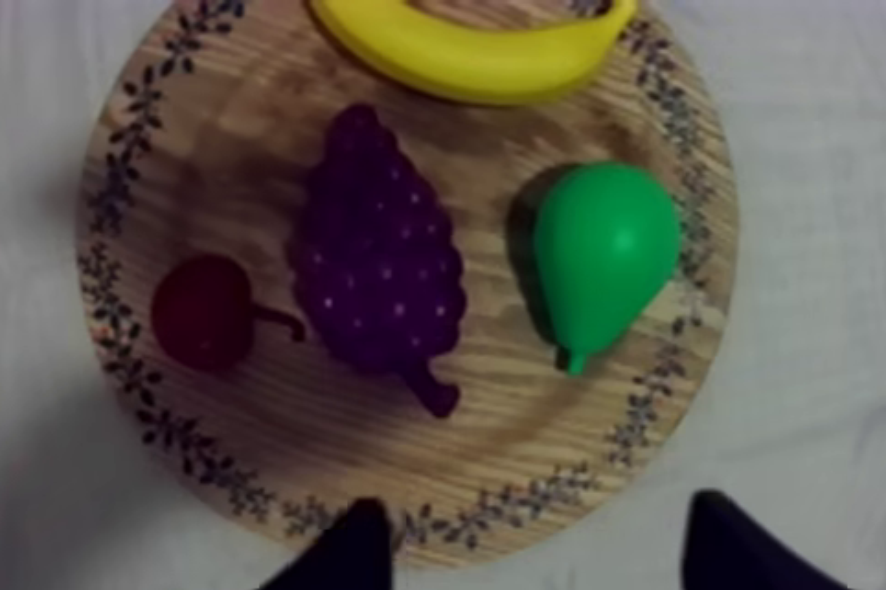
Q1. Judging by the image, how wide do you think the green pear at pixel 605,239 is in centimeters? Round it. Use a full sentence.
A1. The green pear at pixel 605,239 has a width of 6 centimeters.

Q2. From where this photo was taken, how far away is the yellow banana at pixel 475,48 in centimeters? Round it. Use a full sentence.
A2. Looking through the camera, the yellow banana at pixel 475,48 is about 29 centimeters away.

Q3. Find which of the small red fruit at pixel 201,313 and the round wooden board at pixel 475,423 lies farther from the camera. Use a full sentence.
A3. Depth comparison of the small red fruit at pixel 201,313 and the round wooden board at pixel 475,423: the farther is the round wooden board.

